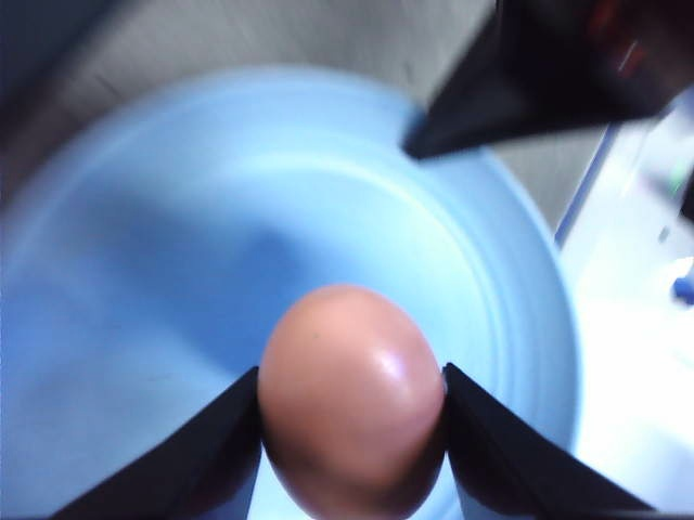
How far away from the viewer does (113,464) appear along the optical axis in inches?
7.28

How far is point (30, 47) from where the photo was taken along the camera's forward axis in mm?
248

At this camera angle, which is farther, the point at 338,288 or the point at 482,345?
the point at 482,345

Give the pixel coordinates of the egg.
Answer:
(354, 399)

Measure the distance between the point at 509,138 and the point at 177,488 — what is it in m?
0.14

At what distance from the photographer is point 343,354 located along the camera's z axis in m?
0.10

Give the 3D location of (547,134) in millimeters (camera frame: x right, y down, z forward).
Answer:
(59, -39, 156)

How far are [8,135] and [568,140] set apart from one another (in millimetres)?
313

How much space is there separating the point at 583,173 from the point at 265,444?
0.906 ft

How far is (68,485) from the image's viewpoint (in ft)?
0.59

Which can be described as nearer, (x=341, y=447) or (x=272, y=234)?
(x=341, y=447)

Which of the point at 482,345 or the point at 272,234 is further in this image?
the point at 482,345

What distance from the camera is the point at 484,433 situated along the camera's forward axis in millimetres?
91

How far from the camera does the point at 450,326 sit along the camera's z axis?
22.7 cm

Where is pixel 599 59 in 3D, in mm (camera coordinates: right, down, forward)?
(66, -56, 138)

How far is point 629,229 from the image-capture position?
30.9cm

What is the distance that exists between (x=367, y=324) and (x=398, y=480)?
3.2 cm

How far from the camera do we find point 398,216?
224 mm
